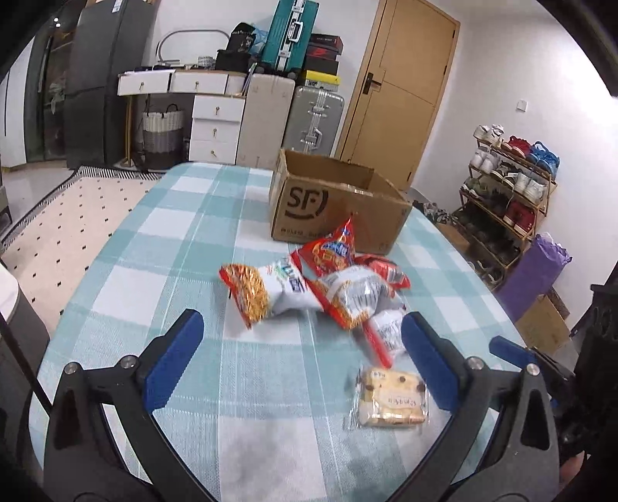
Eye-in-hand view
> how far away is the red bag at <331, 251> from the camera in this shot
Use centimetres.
35 cm
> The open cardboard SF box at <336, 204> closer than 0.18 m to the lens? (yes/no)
no
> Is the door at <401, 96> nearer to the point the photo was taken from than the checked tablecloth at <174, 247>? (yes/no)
no
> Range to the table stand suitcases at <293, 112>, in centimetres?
167 cm
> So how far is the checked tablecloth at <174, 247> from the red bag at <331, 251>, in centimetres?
25 cm
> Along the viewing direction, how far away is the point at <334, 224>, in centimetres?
38 cm
